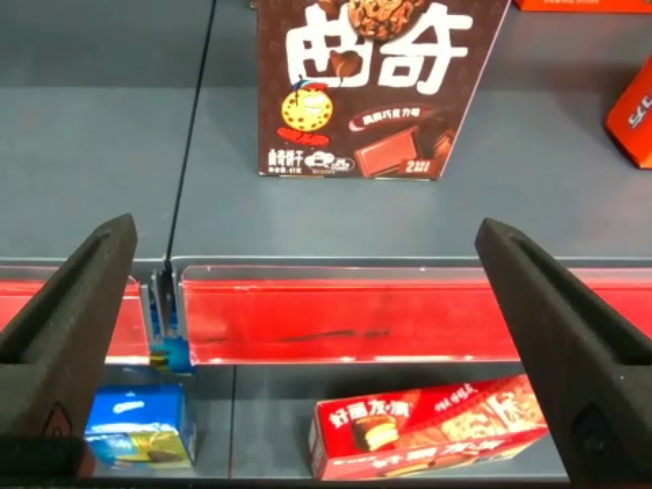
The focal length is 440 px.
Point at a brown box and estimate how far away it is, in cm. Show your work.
Pixel: (371, 63)
Edge pixels: (260, 89), (473, 89)
Apparent size = 473 − 260 = 213 px
Actual size ≈ 10.6 cm
Depth = focal length × actual size / apparent size = 440 × 10.6 / 213 = 21.9 cm
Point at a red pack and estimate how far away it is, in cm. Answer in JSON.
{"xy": [398, 433], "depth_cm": 48.5}
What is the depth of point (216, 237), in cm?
22.0
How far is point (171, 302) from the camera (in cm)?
22.0
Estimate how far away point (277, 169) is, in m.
0.246
